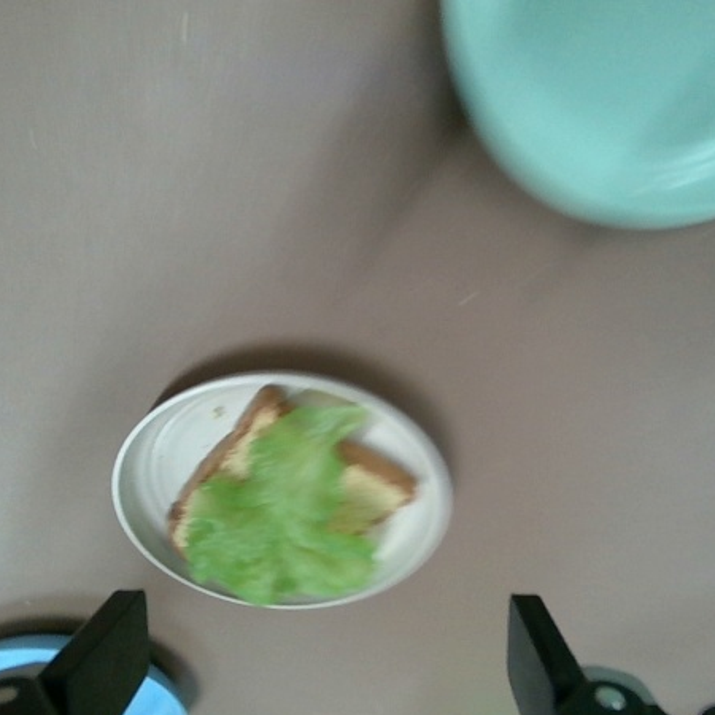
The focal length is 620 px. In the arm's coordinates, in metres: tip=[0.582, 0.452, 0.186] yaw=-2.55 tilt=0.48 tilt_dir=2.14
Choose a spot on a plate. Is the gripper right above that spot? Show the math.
Plate: at (158, 475)
Going straight down, the gripper lands at: (352, 293)
Error right in the image ≈ -0.125 m
Error up in the image ≈ -0.118 m
Image right, in the arm's axes = (cos(yaw), sin(yaw)) = (cos(-2.55), sin(-2.55)) = (-0.830, -0.558)
Image up, in the arm's axes = (-sin(yaw), cos(yaw)) = (0.558, -0.830)
Move = error right × image right + error up × image up = -0.125 × (-0.830, -0.558) + (-0.118) × (0.558, -0.830) = (0.038, 0.168) m
New position = tip + move = (0.582, 0.452) + (0.038, 0.168) = (0.620, 0.620) m
Distance to move = √(0.038² + 0.168²) = 0.172 m
Lined up (within 0.02 m)? 0.172 ≥ 0.02, so no
